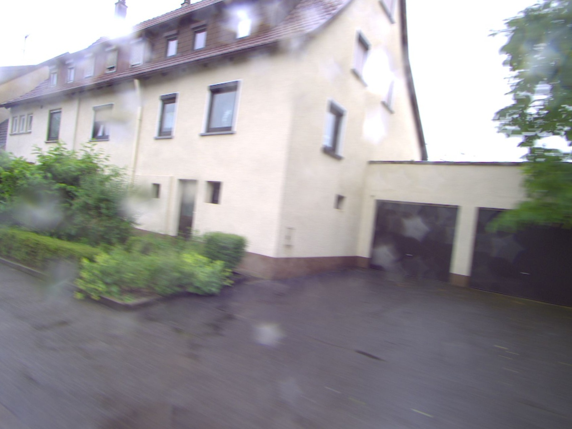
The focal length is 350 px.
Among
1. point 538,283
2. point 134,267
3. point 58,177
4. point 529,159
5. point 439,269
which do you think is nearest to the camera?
point 134,267

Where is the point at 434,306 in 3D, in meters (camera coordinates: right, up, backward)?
(3.00, -1.79, -7.23)

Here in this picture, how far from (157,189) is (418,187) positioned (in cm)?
786

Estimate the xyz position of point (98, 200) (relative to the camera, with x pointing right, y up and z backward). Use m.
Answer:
(-3.73, 0.27, -6.89)

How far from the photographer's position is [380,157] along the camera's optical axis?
41.0ft

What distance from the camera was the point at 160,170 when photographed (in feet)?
34.2

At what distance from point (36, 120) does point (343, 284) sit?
52.7 ft

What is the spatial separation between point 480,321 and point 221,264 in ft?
15.6

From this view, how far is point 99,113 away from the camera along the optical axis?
1294cm

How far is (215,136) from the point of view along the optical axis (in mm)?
9131

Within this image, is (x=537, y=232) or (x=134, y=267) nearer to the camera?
(x=134, y=267)

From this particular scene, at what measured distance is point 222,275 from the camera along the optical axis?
6562mm

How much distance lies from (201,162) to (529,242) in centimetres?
877

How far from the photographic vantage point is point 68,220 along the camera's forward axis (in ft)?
26.5

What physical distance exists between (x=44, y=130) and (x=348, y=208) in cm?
1392

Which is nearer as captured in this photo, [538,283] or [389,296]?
[389,296]

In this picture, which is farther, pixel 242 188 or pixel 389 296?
pixel 242 188

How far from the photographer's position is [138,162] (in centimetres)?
1106

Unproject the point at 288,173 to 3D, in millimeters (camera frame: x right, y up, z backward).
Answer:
(51, 877, -7865)

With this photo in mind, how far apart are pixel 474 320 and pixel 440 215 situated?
4672 millimetres

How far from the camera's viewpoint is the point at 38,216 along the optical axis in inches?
284

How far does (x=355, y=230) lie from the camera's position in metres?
11.2

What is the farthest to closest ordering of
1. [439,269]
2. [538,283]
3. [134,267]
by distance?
[439,269] > [538,283] > [134,267]
